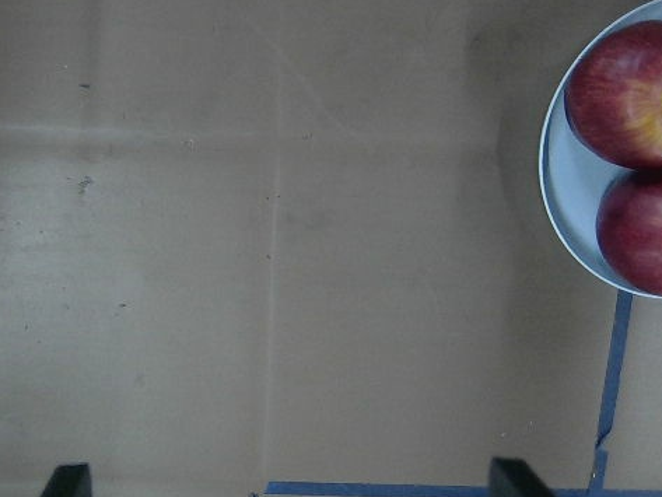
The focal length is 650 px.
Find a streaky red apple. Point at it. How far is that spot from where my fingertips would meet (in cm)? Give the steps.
Where the fingertips would meet: at (286, 478), depth ~ 16.0 cm
Streaky red apple: at (624, 84), depth ~ 32.7 cm
Forward = object depth - fingertip depth = 32.7 - 16.0 = 16.7 cm
Right of the fingertips ~ 18.4 cm
Down from the fingertips ~ -13.9 cm
Distance = sqrt(forward**2 + right**2 + down**2) = sqrt(16.7**2 + 18.4**2 + (-13.9)**2) = 28.5 cm
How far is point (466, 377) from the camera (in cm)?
42.9
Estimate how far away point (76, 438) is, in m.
0.438
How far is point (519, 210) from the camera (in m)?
0.407
